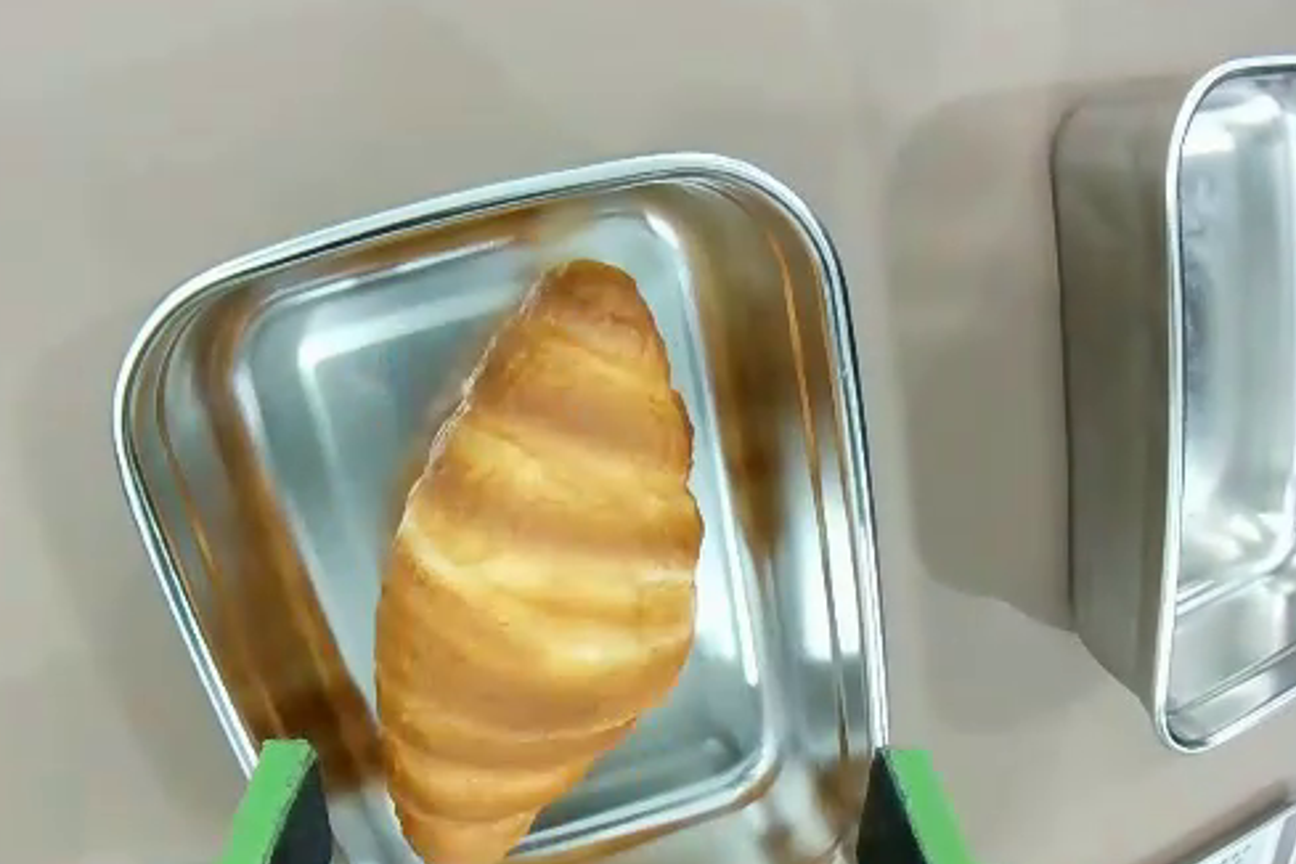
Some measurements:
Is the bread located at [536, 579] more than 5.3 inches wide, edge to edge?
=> No
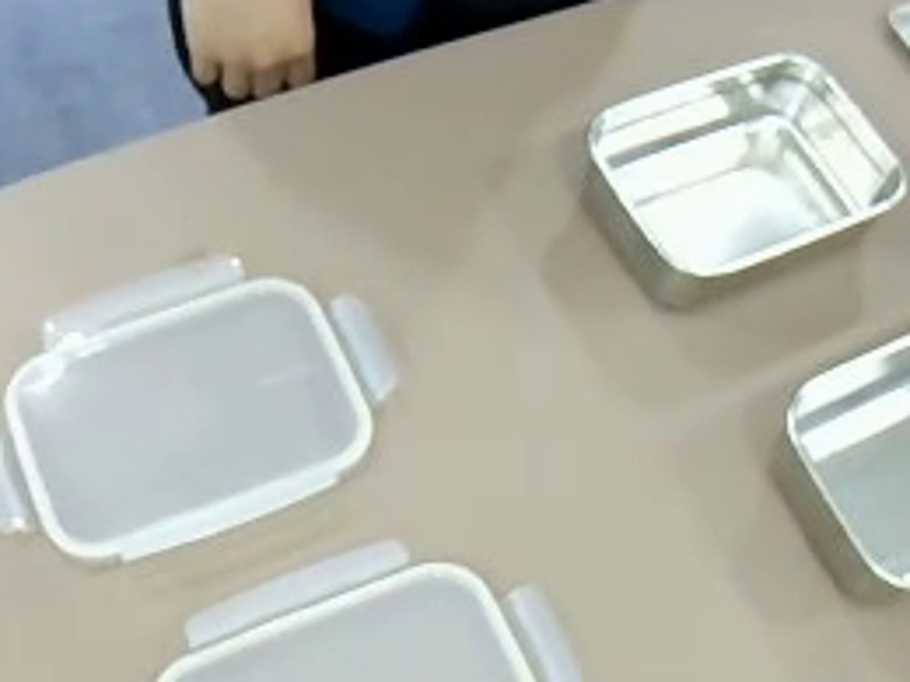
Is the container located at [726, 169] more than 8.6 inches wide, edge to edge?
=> No
